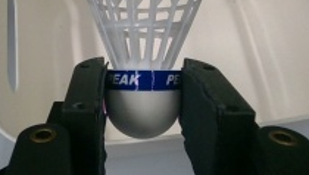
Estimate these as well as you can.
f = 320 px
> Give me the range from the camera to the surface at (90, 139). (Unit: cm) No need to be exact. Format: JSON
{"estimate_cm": 7}
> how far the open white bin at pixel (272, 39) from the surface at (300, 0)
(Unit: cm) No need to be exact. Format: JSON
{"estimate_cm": 5}
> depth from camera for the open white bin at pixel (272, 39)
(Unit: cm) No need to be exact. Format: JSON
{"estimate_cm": 34}
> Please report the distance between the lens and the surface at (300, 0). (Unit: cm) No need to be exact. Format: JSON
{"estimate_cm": 30}
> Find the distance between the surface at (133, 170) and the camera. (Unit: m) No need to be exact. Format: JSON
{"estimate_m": 0.30}
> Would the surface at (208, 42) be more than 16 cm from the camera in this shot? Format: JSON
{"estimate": true}
